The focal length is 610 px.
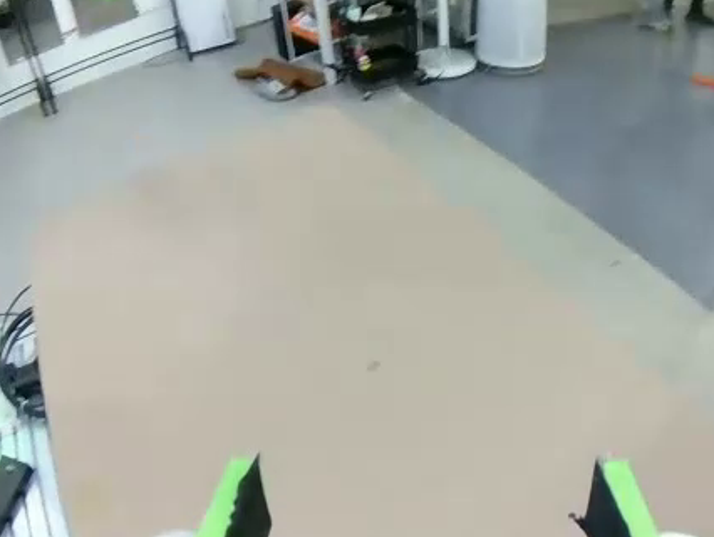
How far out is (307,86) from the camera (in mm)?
3203

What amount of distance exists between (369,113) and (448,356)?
2474 millimetres

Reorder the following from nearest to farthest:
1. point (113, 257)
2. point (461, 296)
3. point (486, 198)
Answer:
point (461, 296) → point (113, 257) → point (486, 198)

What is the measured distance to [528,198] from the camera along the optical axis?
2274mm

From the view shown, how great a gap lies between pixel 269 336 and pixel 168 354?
0.395 feet

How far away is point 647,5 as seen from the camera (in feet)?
12.61

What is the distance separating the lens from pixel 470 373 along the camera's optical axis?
59.8 cm

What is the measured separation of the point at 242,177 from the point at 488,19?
8.529 feet

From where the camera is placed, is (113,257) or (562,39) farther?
(562,39)

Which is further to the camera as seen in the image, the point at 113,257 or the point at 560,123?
the point at 560,123

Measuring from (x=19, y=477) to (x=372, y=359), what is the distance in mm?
525

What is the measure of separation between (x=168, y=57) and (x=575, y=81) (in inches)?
105.96

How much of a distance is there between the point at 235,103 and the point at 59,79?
5.016 feet

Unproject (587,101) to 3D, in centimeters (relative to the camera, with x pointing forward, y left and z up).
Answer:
(288.3, -118.8, 88.4)

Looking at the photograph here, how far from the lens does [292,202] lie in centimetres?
86.1

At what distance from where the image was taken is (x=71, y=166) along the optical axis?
2870 millimetres

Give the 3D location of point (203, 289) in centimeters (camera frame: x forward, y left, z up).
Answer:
(74.2, 19.4, -2.5)

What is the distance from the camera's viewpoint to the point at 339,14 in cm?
297.1

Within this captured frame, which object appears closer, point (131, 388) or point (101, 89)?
point (131, 388)

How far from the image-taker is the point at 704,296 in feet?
5.89

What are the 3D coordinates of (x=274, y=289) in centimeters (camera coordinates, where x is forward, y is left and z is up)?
(72.3, 10.1, -2.5)

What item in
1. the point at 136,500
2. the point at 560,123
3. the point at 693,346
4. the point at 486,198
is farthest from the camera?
the point at 560,123

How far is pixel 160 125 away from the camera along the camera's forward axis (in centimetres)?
309.1
